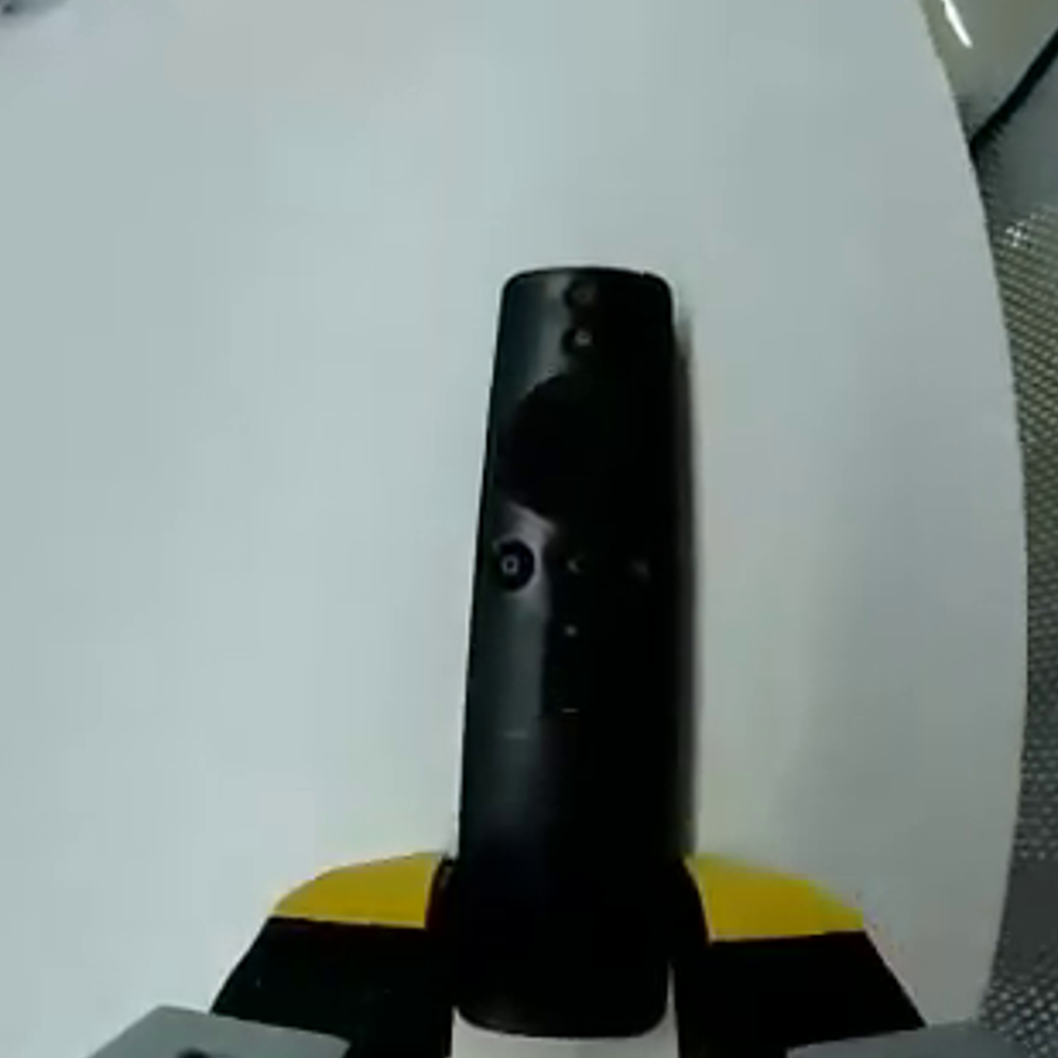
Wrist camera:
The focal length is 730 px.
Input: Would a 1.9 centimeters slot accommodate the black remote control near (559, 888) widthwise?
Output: nope
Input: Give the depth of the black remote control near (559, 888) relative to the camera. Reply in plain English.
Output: The distance between the lens and the black remote control near (559, 888) is 3.9 inches.
